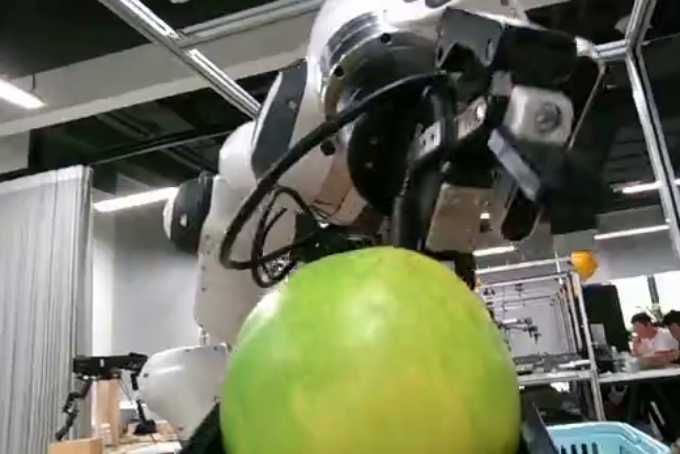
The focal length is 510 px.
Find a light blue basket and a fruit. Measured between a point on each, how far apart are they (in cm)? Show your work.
Light blue basket: at (634, 448), depth ≈ 78.6 cm
Fruit: at (370, 402), depth ≈ 10.5 cm
Gap in the image plane ≈ 47.5 cm
Depth gap = 78.6 - 10.5 = 68.1 cm
Straight-line distance = √(gap in the image plane² + depth gap²) = √(47.5² + 68.1²) = 83.0 cm
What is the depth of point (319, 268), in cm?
13.1
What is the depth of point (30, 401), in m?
3.06
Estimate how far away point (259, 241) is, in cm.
35.9
